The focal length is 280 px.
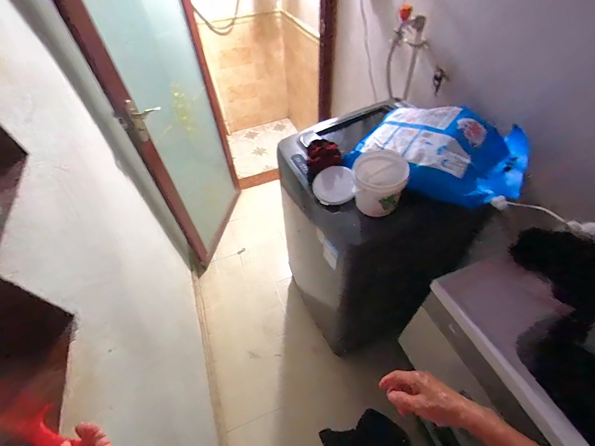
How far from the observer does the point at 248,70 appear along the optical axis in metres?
2.289

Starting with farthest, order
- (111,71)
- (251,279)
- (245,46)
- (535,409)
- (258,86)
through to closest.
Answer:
(258,86)
(245,46)
(251,279)
(111,71)
(535,409)

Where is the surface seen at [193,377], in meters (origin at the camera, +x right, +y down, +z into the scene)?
(-0.400, 0.596, 1.080)

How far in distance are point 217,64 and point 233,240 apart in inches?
57.76

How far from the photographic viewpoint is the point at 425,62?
3.204ft

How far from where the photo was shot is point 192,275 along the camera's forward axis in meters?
1.496

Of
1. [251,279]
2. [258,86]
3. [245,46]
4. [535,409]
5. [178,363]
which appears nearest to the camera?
[535,409]

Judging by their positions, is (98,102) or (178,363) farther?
(178,363)

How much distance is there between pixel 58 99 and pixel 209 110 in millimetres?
828

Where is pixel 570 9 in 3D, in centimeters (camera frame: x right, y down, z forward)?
(48.8, -38.1, 50.0)

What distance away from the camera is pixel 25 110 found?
576 mm

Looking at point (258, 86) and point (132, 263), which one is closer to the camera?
point (132, 263)

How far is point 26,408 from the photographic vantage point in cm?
46.5

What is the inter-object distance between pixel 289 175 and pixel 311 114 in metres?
1.481

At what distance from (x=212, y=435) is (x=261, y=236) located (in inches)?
41.26

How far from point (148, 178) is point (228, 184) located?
684 mm

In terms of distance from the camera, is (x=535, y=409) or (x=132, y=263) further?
(x=132, y=263)

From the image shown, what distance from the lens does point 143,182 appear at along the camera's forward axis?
3.851ft

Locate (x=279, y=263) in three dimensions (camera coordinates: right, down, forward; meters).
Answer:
(-0.113, 0.253, 1.726)

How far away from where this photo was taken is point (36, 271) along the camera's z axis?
48.3cm

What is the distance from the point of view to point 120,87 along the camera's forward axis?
91.2cm

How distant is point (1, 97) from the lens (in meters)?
0.522

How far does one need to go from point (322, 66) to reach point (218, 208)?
1.030 meters
